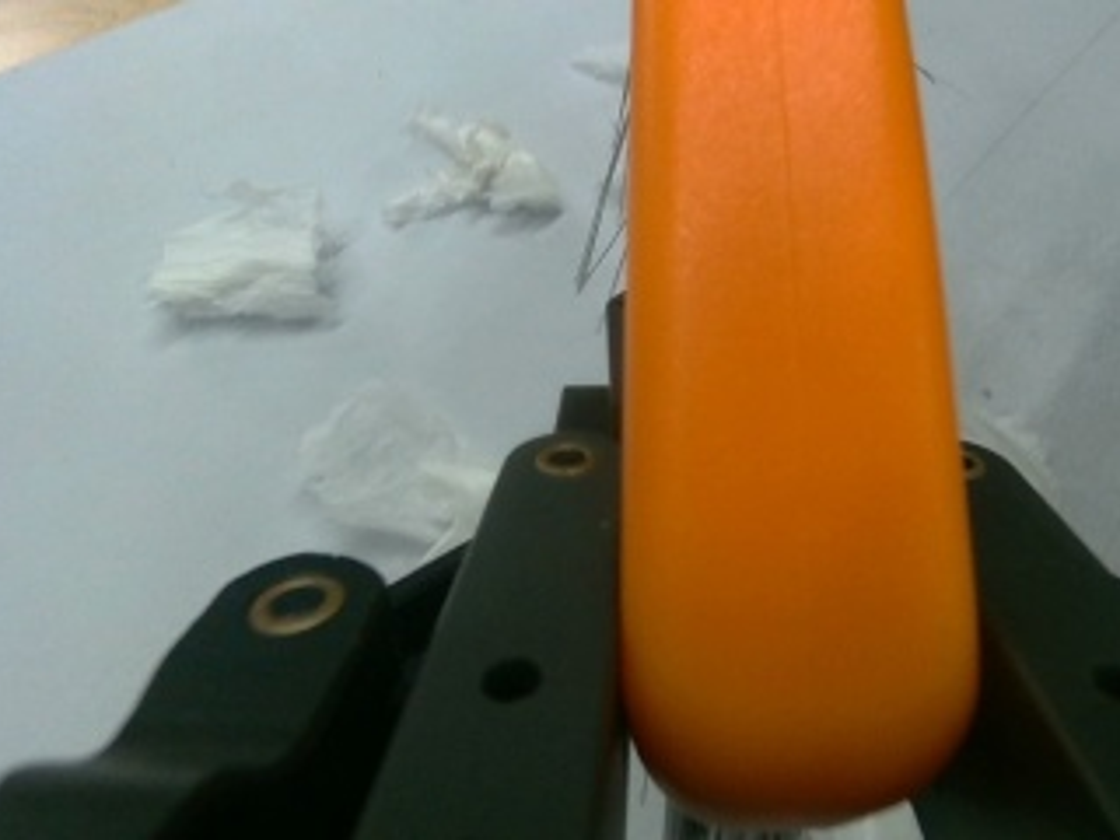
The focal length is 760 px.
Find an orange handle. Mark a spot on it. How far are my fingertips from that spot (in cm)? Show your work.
Where the fingertips would meet: at (698, 387), depth ≈ 10.8 cm
Orange handle: at (803, 663), depth ≈ 6.0 cm
Ahead = object depth − fingertip depth = 6.0 − 10.8 = -4.8 cm
Right of the fingertips ≈ 0.6 cm
Down from the fingertips ≈ 2.4 cm
Total distance = √(ahead² + right² + down²) = √((-4.8)² + 0.6² + 2.4²) = 5.4 cm
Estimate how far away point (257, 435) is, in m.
0.20
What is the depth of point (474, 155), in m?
0.24
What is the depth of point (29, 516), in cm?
18.0
